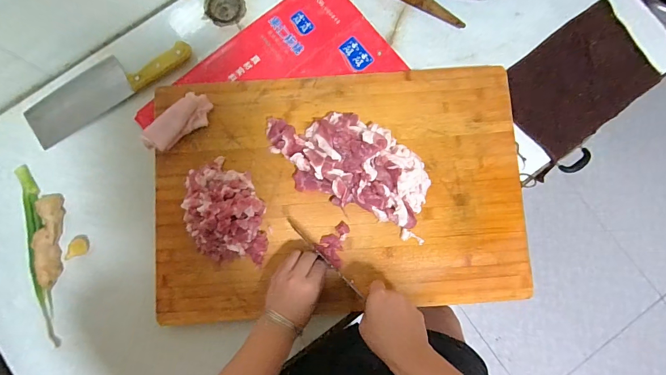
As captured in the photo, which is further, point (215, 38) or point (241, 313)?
point (215, 38)

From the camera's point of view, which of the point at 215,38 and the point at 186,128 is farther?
the point at 215,38

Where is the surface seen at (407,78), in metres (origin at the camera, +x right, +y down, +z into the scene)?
(0.120, -0.176, 0.566)

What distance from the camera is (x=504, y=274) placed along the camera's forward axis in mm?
537

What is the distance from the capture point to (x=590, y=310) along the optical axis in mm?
1239

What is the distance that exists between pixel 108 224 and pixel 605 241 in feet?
5.01

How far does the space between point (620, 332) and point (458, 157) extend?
1.19 metres

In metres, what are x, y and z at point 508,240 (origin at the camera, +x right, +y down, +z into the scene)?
(0.272, 0.081, 0.543)

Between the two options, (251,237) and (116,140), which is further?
(116,140)

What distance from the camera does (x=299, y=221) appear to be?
540 mm

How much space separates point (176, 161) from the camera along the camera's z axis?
54.3 centimetres

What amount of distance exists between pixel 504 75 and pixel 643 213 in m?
1.17

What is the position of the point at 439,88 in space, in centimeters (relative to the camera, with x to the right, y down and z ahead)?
(17.3, -15.9, 56.7)

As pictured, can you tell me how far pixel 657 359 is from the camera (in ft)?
4.02

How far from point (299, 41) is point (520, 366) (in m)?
1.26

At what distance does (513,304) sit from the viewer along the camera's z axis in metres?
1.23

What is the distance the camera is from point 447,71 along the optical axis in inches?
22.41

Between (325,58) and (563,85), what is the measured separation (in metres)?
0.41

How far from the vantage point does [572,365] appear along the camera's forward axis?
1.21 m

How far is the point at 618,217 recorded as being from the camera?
1.29 m

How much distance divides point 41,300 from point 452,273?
2.076 feet
